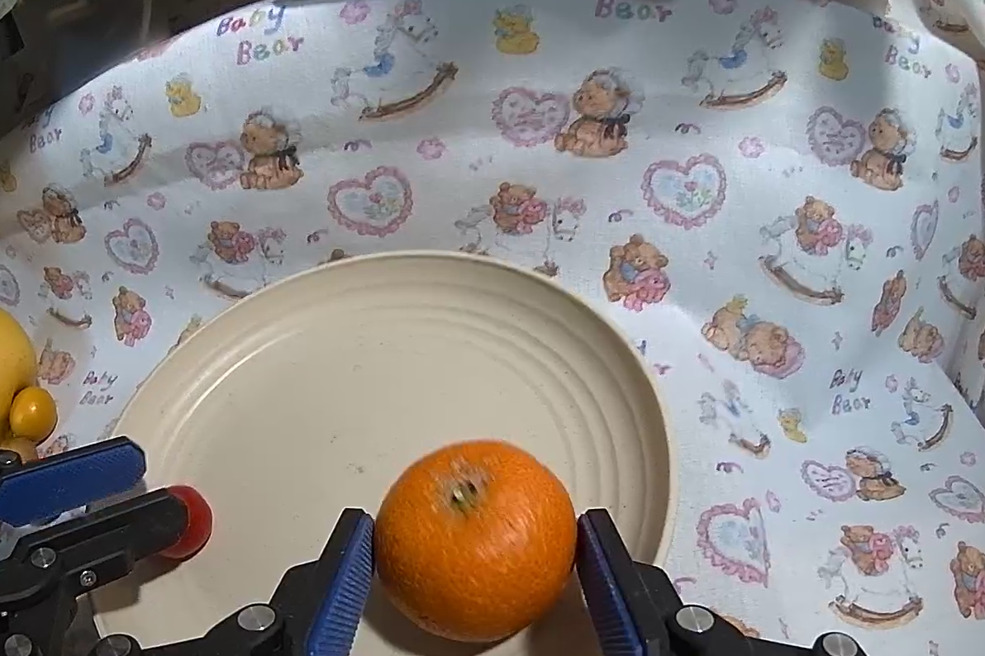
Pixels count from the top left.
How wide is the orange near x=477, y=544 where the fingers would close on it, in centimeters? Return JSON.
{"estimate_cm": 4.6}
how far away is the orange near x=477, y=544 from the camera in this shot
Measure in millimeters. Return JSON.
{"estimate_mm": 103}
